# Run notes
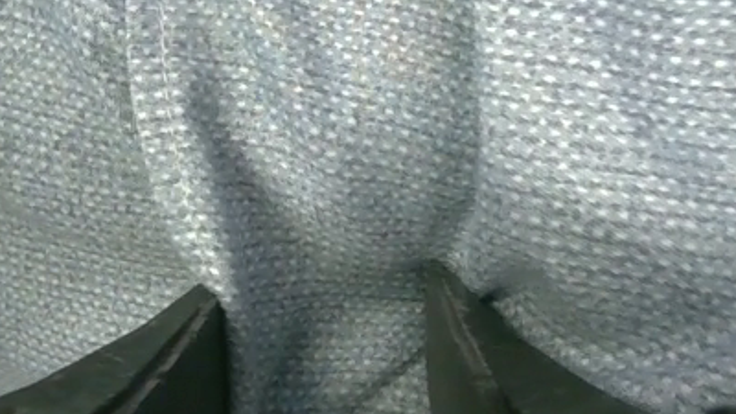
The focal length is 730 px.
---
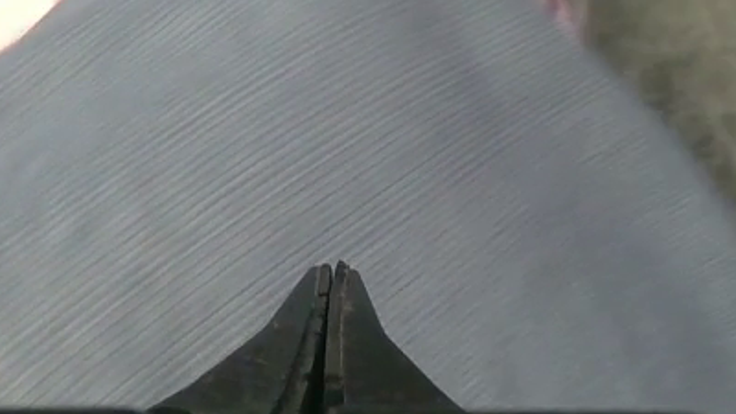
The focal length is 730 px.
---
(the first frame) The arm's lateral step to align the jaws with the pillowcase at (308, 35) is 0.3 cm to the left.
